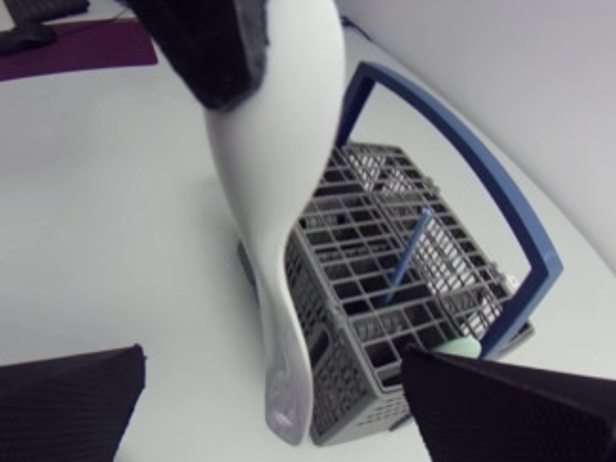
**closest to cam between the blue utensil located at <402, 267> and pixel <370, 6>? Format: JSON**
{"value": "blue utensil located at <402, 267>"}

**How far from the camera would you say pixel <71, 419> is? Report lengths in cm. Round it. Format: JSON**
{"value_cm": 6}

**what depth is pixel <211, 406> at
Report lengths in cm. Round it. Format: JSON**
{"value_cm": 30}

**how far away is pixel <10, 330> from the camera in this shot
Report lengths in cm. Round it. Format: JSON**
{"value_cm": 29}

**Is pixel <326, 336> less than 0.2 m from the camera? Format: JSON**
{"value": false}

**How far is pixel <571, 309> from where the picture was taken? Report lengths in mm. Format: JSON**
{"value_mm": 498}

